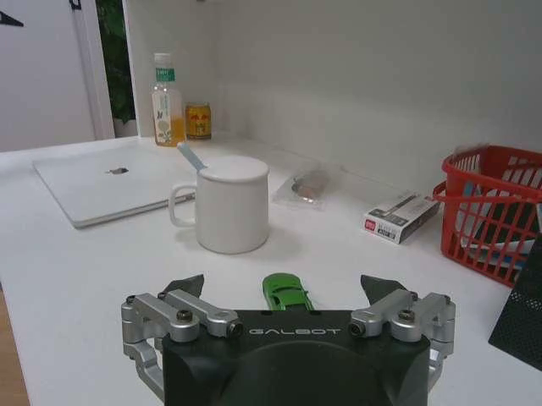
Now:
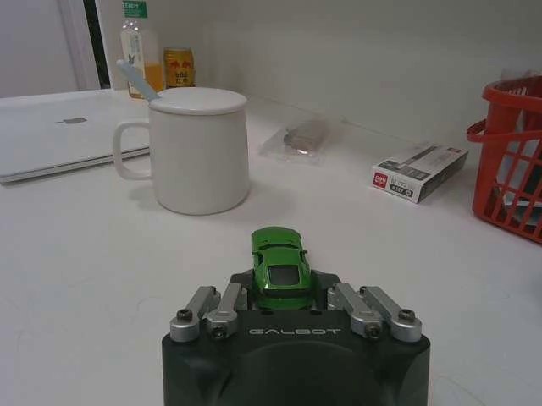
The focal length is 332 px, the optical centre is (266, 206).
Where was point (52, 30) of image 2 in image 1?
[72, 73]
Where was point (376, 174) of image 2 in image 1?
[367, 220]
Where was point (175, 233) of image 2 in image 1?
[216, 268]
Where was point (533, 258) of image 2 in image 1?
[482, 287]
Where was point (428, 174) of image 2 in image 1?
[407, 221]
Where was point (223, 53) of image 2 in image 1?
[236, 105]
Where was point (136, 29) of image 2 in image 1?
[165, 90]
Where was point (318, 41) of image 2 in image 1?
[319, 103]
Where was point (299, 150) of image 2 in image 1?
[305, 198]
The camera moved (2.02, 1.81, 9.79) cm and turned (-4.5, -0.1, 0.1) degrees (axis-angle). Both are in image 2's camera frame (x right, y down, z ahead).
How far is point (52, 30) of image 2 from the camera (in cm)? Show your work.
Same point in image 1: (72, 73)
Lens distortion: small
Corrected for the turn = (72, 73) rotated by (4.5, 0.1, -0.1) degrees = (66, 42)
Parallax in x = 66 − 52 = 14 px
Pixels from centre = 66 − 266 = -200 px
Depth = (focal length × move right − pixels from centre × move ahead) / parallax = (332 × 2.02 − (-200) × 9.79) / 14 = (670.64 − (-1958)) / 14 = 2628.64 / 14 = 187.8 cm
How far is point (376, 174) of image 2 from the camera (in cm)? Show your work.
Same point in image 1: (367, 220)
Lens distortion: small
Corrected for the turn = (367, 220) rotated by (4.5, 0.1, -0.1) degrees = (368, 194)
Parallax in y = 194 − 174 = 20 px
Pixels from centre = 194 − 206 = -12 px
Depth = (focal length × move down − pixels from centre × move ahead) / parallax = (332 × 1.81 − (-12) × 9.79) / 20 = (600.92 − (-117.48)) / 20 = 718.4 / 20 = 35.9 cm
